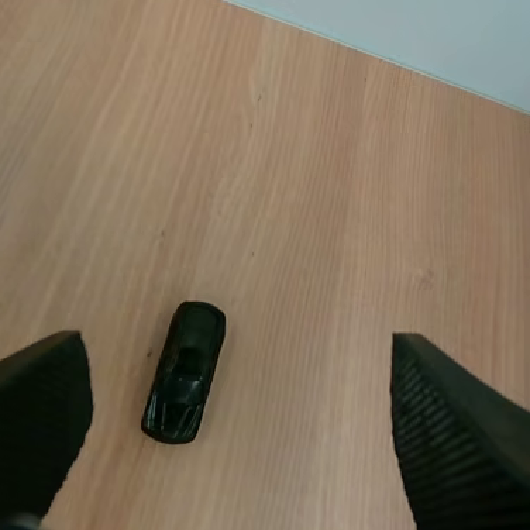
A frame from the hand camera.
Check whether the small black toy car located at (x=183, y=371) measures more than 2 inches from side to side. Write 1 for yes and 0 for no.
Answer: 0
What does the small black toy car located at (x=183, y=371) measure lengthwise (inches)? Just the number.
Answer: 2.6
